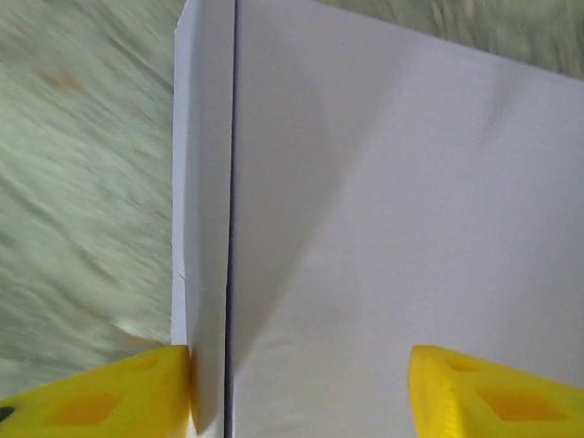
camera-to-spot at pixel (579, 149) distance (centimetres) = 14.3
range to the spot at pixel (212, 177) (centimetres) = 8.4
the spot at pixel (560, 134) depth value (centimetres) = 13.8
